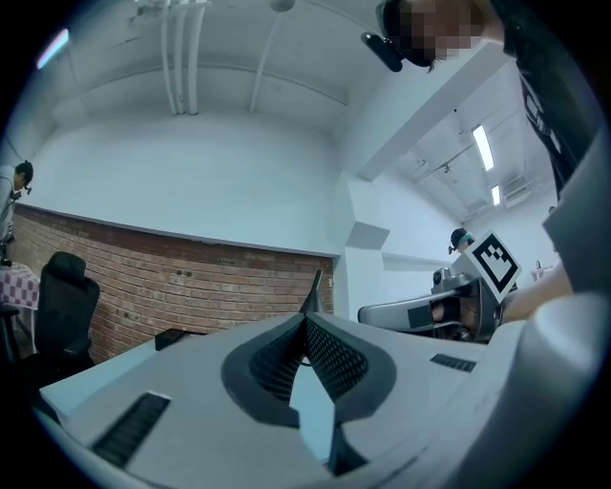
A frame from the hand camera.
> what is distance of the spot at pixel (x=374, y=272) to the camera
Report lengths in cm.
109 centimeters.
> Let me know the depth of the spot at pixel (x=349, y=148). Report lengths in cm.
134 centimeters.
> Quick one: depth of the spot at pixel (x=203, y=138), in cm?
96 centimeters.
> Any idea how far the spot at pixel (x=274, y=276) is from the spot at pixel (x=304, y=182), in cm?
82 centimeters.
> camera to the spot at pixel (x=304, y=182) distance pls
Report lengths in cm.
121 centimeters.
